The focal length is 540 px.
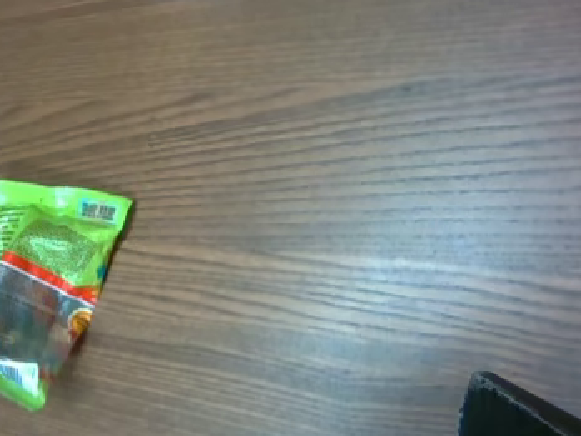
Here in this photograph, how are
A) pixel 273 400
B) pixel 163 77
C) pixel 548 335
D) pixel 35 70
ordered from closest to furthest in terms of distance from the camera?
pixel 548 335
pixel 273 400
pixel 163 77
pixel 35 70

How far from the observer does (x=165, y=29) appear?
1.424ft

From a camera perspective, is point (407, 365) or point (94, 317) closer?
point (407, 365)

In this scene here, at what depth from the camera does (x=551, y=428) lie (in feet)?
0.260

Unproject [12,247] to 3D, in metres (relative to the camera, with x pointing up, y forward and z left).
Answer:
(-0.023, 0.381, 0.210)

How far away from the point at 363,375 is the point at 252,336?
3.02 inches

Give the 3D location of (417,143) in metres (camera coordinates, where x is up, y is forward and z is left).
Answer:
(0.049, 0.371, -0.080)

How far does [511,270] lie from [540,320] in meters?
0.031

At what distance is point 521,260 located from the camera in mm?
346

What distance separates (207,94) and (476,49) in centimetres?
18.9

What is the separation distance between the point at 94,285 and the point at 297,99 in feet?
0.686

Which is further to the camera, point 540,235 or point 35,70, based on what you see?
point 35,70

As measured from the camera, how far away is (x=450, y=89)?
372mm

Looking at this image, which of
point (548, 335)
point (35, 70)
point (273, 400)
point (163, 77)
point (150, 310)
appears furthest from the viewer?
point (35, 70)

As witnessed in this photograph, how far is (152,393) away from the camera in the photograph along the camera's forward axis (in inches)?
15.25

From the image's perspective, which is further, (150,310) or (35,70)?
(35,70)

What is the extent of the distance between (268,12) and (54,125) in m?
0.208

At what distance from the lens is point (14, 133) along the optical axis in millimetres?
458

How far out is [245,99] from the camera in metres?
0.406

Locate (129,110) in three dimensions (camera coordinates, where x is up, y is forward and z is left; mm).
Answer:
(89, 430, 134)

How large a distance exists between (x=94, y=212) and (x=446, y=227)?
255 millimetres

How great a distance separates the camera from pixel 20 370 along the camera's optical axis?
34.9 cm

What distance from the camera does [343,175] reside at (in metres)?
0.379
